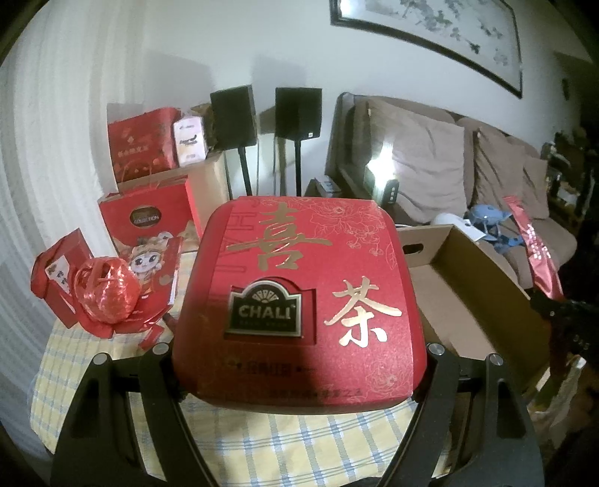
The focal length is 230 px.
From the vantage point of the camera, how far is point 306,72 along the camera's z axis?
0.881m

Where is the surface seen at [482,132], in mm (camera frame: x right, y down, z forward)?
(1012, -595, 856)

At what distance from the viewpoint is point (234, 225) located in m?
0.075

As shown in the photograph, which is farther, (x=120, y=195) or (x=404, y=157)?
(x=404, y=157)

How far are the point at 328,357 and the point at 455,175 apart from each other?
3.758 feet

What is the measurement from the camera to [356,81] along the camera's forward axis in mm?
922

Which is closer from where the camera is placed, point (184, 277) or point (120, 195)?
point (184, 277)

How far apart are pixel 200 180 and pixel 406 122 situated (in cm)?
84.4

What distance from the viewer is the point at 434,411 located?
41mm

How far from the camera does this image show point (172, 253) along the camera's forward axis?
0.359m

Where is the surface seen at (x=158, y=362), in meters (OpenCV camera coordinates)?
(-0.048, 0.042, 0.062)

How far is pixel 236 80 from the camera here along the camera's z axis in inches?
33.76

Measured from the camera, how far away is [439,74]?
0.887 metres

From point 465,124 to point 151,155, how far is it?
147.6 centimetres

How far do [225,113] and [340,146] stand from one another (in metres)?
0.591

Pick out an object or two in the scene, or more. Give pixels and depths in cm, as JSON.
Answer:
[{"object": "CHALI badge", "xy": [295, 300], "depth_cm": 6.0}, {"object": "crinkly red ribbon ball", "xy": [105, 296], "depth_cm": 22.6}]

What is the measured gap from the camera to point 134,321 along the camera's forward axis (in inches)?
10.35

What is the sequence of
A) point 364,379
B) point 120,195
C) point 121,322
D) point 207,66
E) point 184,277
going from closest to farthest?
1. point 364,379
2. point 121,322
3. point 184,277
4. point 120,195
5. point 207,66
